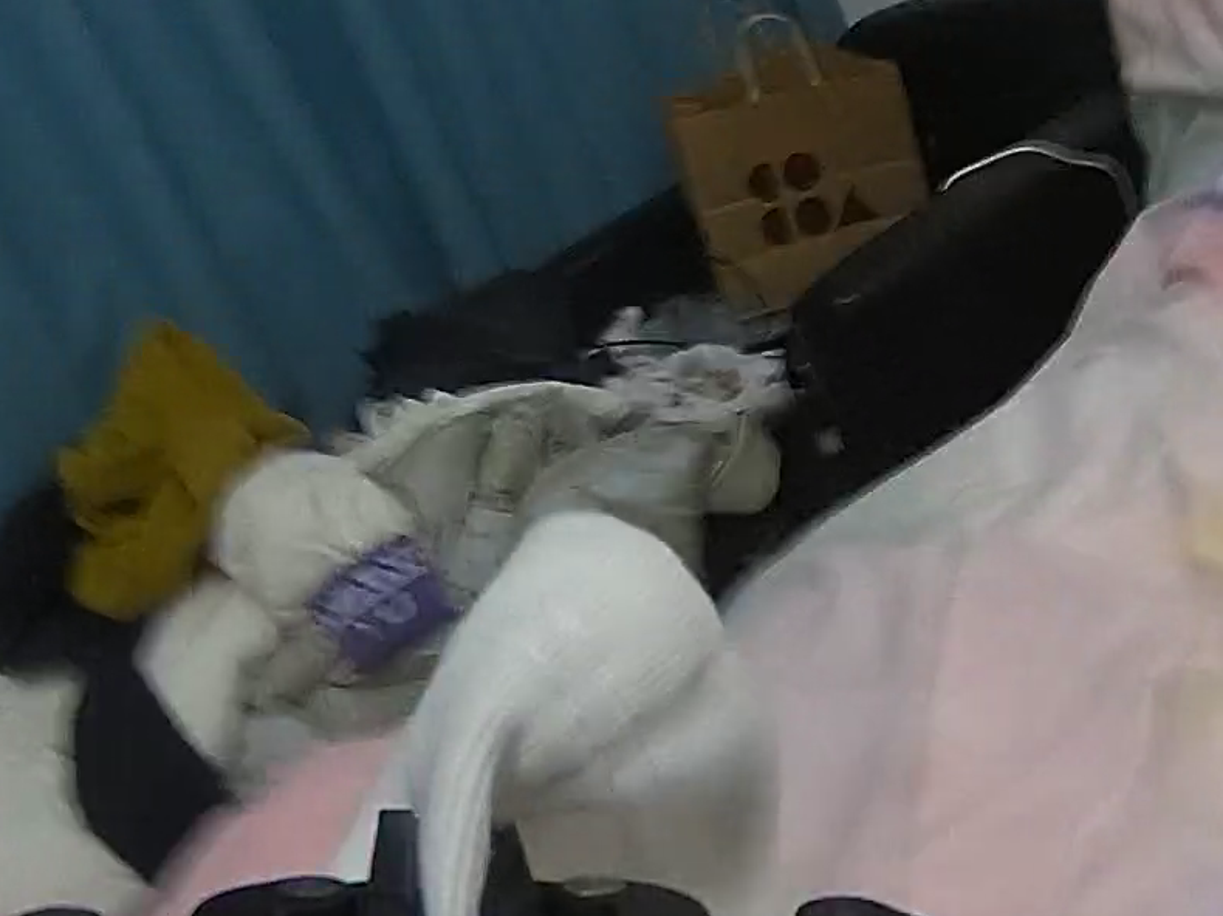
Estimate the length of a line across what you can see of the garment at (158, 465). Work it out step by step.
True span ≈ 27.2 cm
Edge pixels: (70, 575), (233, 374)
Apparent span = sqrt((233 - 70)^2 + (575 - 374)^2) = 259 px
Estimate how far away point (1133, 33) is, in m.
0.744
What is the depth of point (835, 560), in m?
0.512
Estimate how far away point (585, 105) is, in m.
1.578
